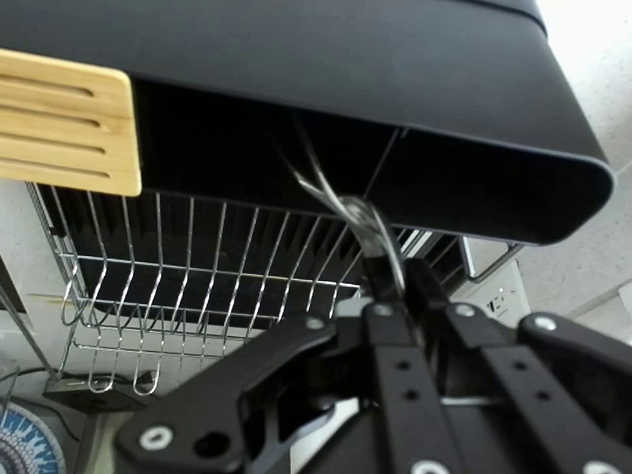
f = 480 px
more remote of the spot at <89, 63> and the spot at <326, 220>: The spot at <326, 220>.
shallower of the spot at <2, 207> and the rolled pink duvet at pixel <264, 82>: Not in frame.
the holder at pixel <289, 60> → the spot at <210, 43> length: 2.8 cm.
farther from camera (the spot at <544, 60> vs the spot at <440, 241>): The spot at <440, 241>.
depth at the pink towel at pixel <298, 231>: No pink towel visible.
